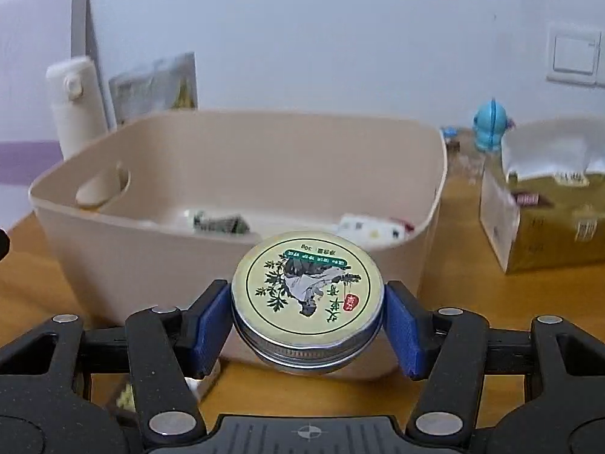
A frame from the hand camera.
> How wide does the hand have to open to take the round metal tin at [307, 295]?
approx. 42mm
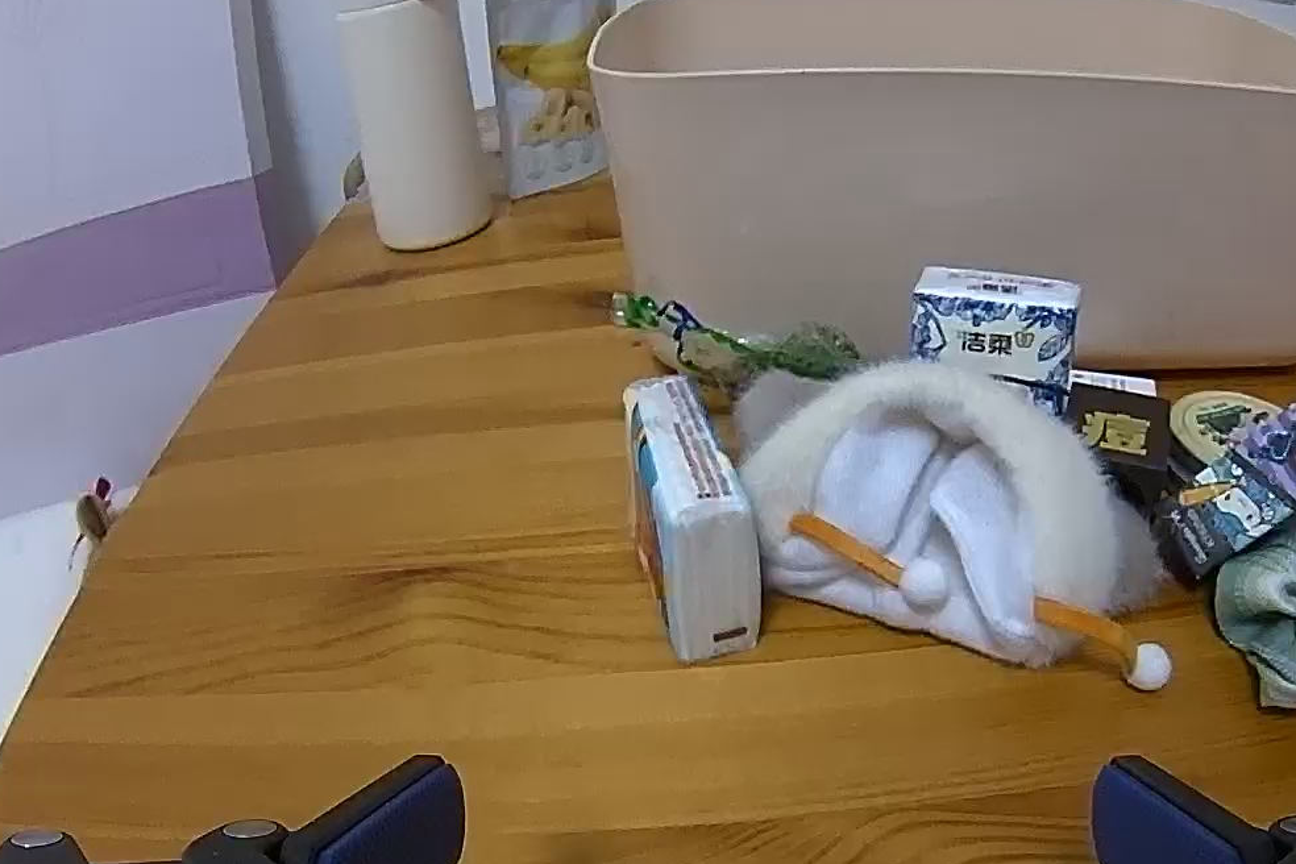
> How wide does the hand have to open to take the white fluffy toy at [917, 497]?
approx. 66mm
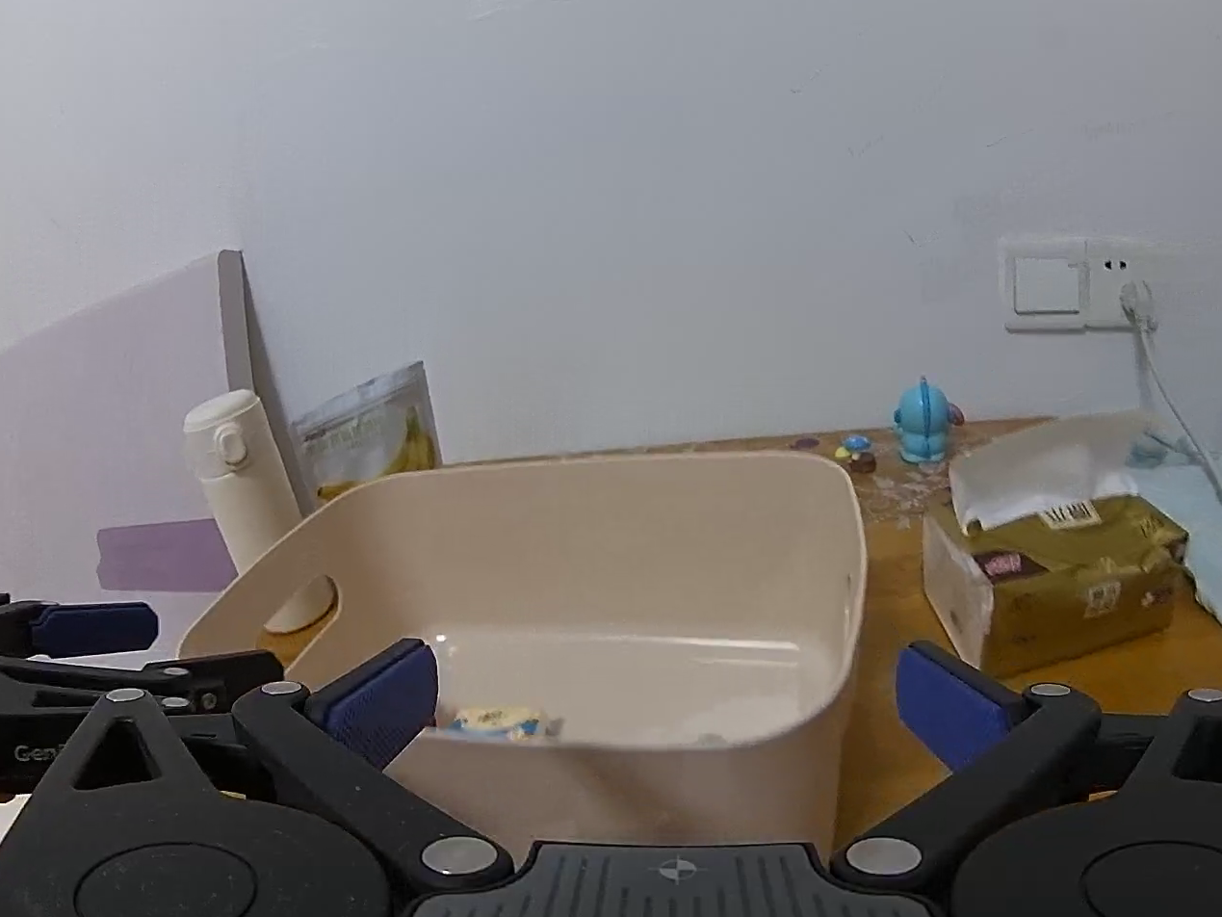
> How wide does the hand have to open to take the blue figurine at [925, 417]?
approx. 51mm
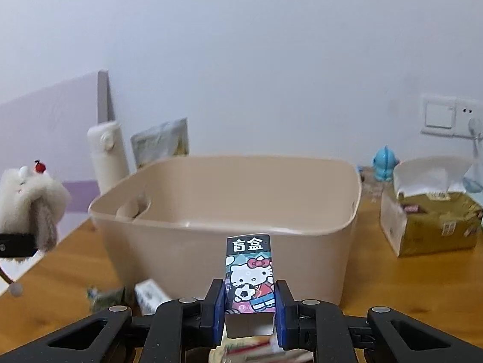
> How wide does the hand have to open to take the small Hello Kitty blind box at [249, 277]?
approx. 20mm
